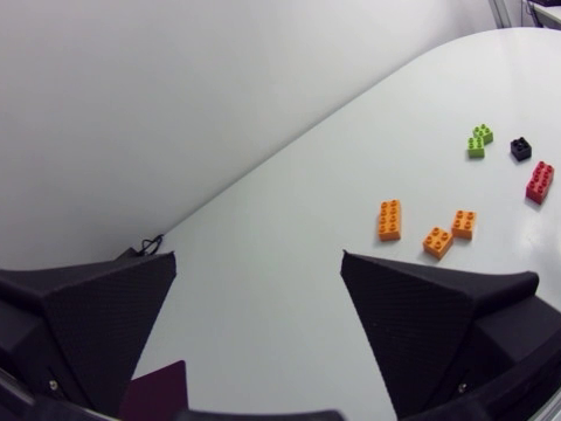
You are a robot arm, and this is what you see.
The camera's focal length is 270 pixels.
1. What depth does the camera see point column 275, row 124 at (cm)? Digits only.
78.3
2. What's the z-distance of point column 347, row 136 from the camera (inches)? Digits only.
25.5
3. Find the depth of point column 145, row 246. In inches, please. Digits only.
34.0
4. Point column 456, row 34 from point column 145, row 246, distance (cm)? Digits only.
153.1
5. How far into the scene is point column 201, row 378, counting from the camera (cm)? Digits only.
35.8
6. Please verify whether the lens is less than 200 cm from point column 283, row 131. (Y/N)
Y
